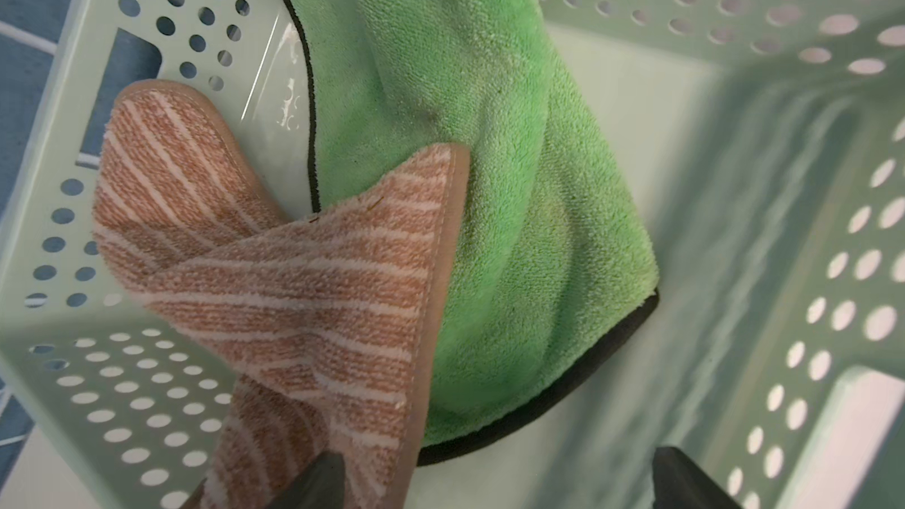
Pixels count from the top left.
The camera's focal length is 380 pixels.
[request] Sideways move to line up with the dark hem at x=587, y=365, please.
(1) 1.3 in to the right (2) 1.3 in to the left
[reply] 1
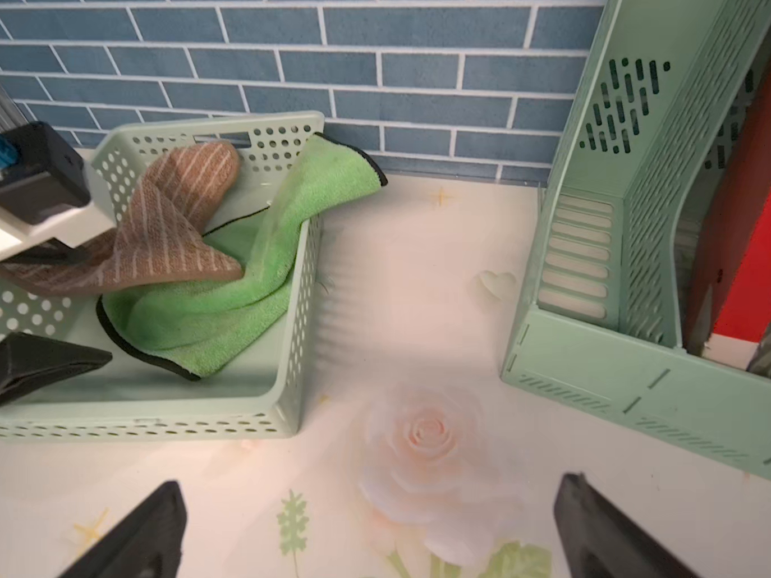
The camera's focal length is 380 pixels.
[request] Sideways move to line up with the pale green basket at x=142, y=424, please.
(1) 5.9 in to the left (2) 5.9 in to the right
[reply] 1
